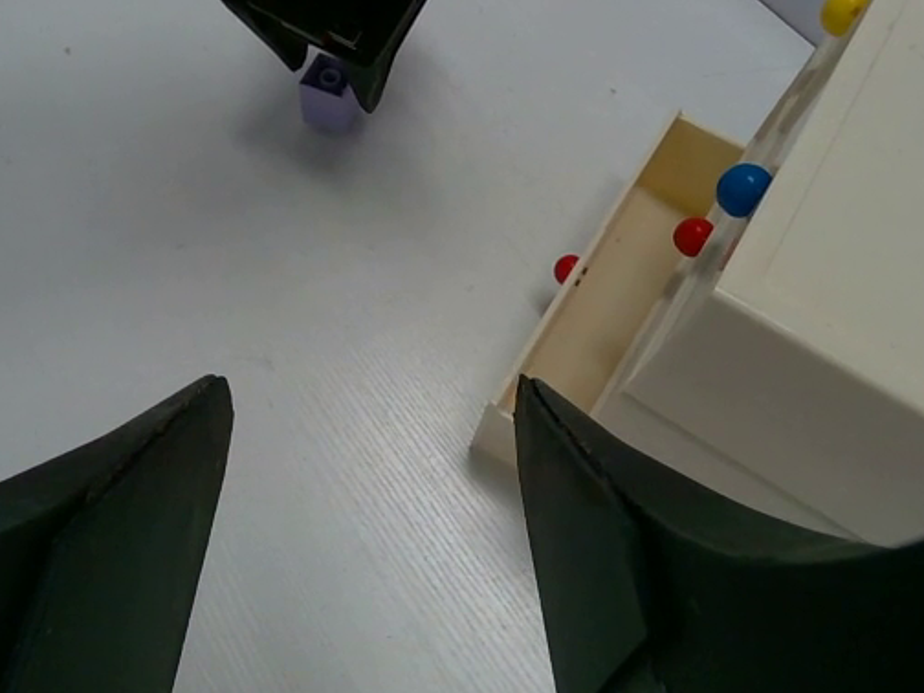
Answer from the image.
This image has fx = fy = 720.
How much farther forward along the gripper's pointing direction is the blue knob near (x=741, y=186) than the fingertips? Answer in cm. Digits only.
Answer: 10.9
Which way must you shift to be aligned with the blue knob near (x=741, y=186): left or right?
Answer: right
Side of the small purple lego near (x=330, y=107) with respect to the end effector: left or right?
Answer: left
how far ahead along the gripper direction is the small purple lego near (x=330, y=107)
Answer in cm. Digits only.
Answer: 33.1
